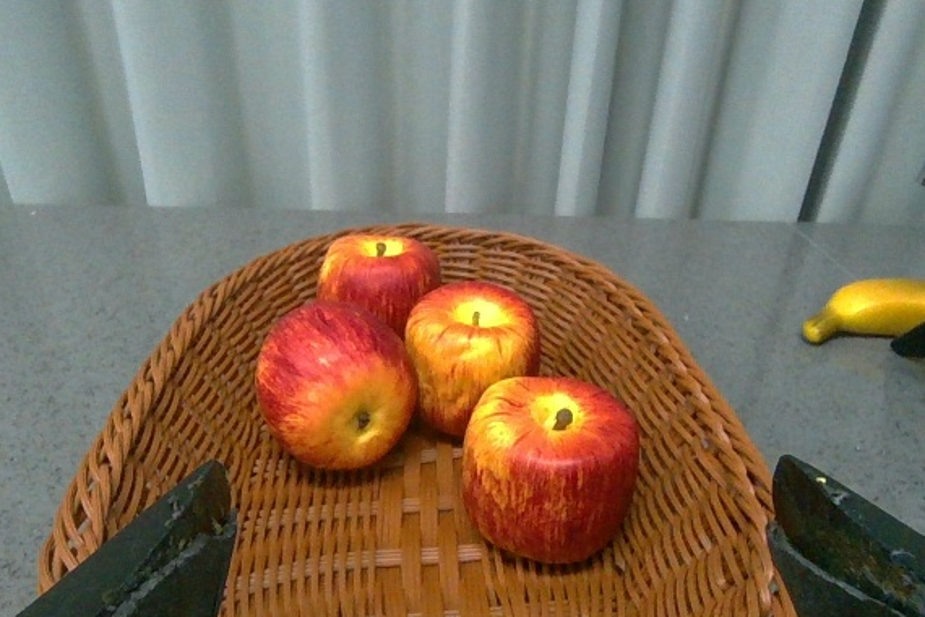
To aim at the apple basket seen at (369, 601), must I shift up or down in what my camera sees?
down

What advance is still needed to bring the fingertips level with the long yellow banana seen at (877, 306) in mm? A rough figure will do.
302 millimetres

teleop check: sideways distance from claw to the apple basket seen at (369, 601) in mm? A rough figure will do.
32 millimetres to the left

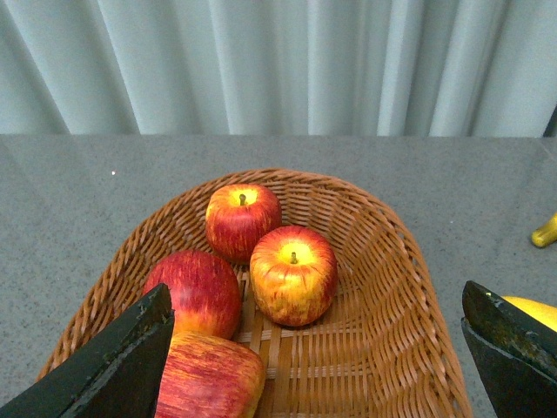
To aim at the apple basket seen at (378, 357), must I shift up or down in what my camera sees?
down

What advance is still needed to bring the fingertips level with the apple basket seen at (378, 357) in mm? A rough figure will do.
83 millimetres

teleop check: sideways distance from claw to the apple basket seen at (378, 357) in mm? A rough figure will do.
62 millimetres to the right

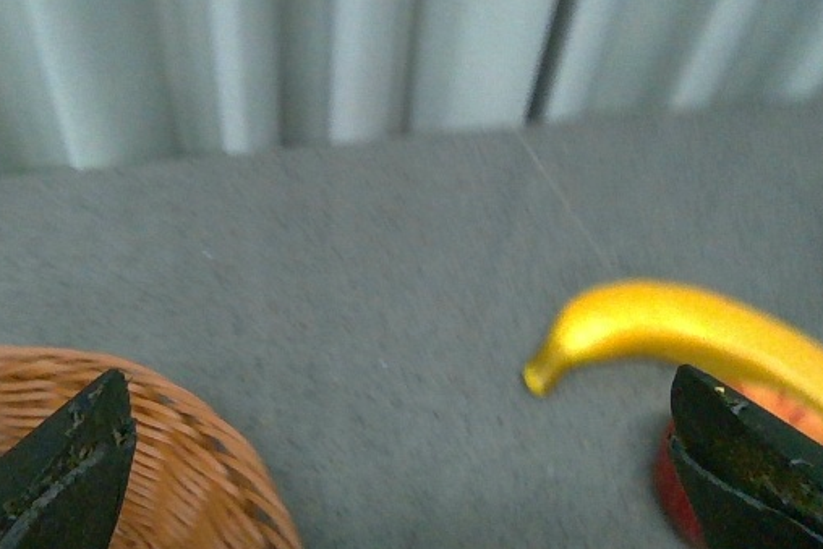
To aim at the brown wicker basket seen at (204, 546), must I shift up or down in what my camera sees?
down

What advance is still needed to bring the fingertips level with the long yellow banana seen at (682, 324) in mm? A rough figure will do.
188 millimetres

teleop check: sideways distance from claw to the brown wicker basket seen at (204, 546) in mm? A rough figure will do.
54 millimetres to the left

